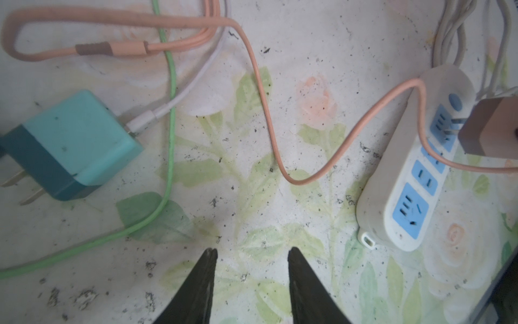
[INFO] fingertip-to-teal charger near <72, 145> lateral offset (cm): left 9.2
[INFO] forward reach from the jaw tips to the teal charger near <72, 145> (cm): 2.6
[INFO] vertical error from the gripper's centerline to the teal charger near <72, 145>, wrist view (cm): up 5.0
